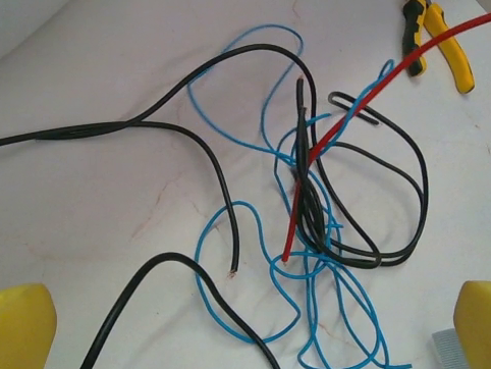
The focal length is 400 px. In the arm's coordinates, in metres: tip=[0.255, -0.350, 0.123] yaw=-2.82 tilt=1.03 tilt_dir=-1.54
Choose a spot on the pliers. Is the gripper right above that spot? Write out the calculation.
Pliers: at (420, 11)
Where the gripper would land: (151, 339)
Error right in the image: about 0.210 m
Error up in the image: about 0.278 m
Image right, in the arm's axes = (cos(yaw), sin(yaw)) = (cos(-2.82), sin(-2.82)) = (-0.949, -0.316)
Image up, in the arm's axes = (-sin(yaw), cos(yaw)) = (0.316, -0.949)
Move = error right * image right + error up * image up = 0.210 * (-0.949, -0.316) + 0.278 * (0.316, -0.949) = (-0.111, -0.330) m
Goal = tip + move = (0.255, -0.350) + (-0.111, -0.330) = (0.144, -0.680) m
Length of the move = sqrt((-0.111)^2 + (-0.330)^2) = 0.348 m
Lined up (within 0.02 m)? 0.348 >= 0.02, so no
